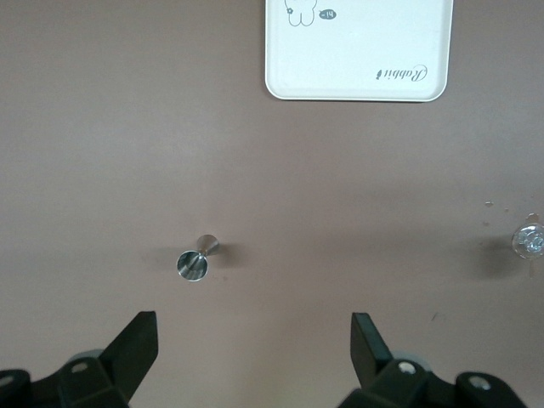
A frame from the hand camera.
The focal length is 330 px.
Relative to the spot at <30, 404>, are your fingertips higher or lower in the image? In the image, the fingertips appear higher than the spot at <30, 404>.
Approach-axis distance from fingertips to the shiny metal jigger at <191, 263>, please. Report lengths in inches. Ignoring sideways offset, the shiny metal jigger at <191, 263> is ahead of the fingertips along the tool axis by 13.2in.
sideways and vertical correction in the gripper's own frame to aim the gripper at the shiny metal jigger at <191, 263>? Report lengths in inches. Aligning the claw with the shiny metal jigger at <191, 263> in the gripper's frame takes 4.6in left and 2.0in down.
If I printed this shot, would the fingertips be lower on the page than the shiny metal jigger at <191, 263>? Yes.
